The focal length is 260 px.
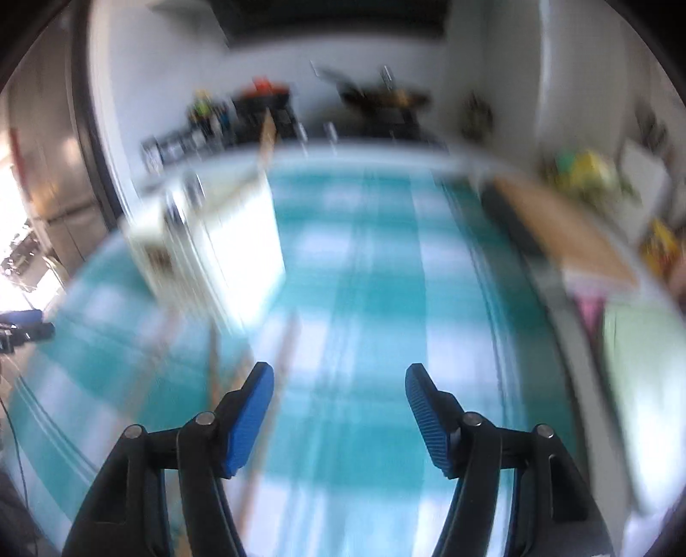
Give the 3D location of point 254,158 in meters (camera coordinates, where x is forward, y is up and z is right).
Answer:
(0.594, 0.357, -0.218)

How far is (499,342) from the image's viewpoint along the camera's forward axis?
0.830 feet

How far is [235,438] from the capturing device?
0.066m

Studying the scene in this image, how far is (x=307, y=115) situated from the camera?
96.3cm

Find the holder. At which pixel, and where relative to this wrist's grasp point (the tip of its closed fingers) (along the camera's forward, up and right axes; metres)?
(223, 239), offset (0.078, 0.085, -0.099)

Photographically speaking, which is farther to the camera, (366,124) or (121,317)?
(366,124)

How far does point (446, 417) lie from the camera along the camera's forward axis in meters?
0.073

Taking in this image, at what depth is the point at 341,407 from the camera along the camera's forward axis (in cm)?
21.6

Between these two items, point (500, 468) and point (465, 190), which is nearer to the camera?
point (500, 468)

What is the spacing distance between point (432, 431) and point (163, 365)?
28.4 cm

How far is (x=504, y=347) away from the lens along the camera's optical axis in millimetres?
247

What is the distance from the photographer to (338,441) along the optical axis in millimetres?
194

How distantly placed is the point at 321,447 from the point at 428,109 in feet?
3.974

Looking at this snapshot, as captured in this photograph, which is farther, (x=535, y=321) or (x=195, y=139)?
(x=195, y=139)

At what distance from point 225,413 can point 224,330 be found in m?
0.223

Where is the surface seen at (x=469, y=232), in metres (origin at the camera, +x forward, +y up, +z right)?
(0.407, 0.110, 0.226)

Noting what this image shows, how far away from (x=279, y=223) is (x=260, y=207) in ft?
0.614

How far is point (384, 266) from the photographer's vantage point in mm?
347

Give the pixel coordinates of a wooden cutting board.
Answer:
[562,236]

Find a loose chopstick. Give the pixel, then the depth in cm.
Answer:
(281,355), 25.5 cm
